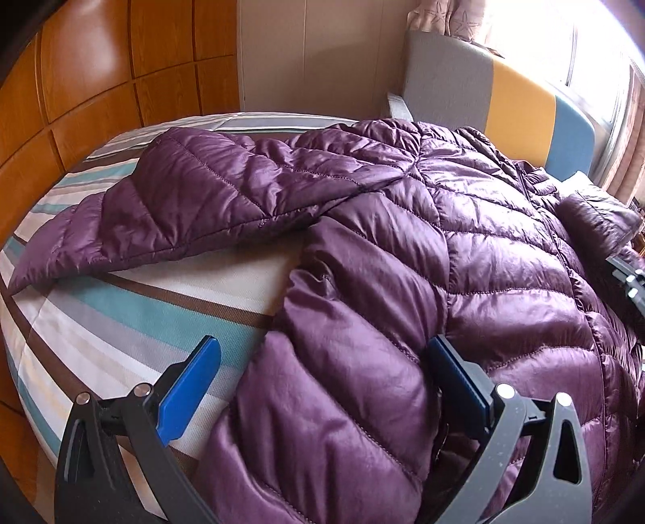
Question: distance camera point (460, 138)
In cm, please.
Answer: 25.6 centimetres

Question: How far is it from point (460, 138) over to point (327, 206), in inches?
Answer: 9.8 inches

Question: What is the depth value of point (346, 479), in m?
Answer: 0.055 metres

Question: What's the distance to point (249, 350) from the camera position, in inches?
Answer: 4.5 inches

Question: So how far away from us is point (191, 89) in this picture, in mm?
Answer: 815 millimetres

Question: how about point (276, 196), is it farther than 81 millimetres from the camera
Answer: Yes

